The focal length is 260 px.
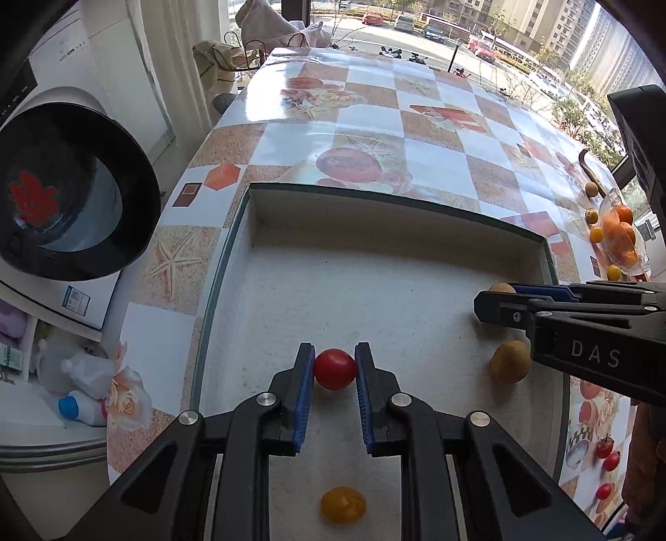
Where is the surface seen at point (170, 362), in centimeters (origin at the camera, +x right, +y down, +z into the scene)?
(-10.0, 4.7, 12.7)

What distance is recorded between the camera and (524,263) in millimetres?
161

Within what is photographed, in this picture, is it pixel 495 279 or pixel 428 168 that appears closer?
pixel 495 279

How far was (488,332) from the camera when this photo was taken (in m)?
0.145

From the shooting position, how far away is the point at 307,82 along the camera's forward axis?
0.251 m

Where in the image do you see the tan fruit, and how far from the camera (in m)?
(510,361), 0.117 m

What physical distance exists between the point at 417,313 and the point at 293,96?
268 mm

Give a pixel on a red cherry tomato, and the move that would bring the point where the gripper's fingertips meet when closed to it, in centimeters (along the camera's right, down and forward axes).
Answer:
[334, 368], offset (0.0, 0.1, -2.7)

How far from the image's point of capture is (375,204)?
14.4cm

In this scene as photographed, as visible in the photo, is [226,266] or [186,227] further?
[186,227]

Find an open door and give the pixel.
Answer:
[70, 196]

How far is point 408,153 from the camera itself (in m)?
0.205

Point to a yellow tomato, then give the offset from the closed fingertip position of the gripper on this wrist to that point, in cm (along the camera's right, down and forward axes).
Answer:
(341, 505), offset (0.3, 6.9, -4.3)

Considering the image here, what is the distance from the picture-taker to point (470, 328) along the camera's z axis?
145 mm

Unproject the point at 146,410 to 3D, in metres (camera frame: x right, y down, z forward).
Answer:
(-0.118, 0.079, 0.114)

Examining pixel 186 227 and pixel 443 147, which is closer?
pixel 186 227

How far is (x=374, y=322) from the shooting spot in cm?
14.3

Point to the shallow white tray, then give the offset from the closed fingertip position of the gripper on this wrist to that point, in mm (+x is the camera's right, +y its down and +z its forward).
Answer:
(375, 196), offset (23, -85, 9)

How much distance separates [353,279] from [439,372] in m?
0.075

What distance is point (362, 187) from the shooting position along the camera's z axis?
0.604 ft

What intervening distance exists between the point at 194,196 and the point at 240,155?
54 mm

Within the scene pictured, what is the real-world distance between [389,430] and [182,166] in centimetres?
122.8
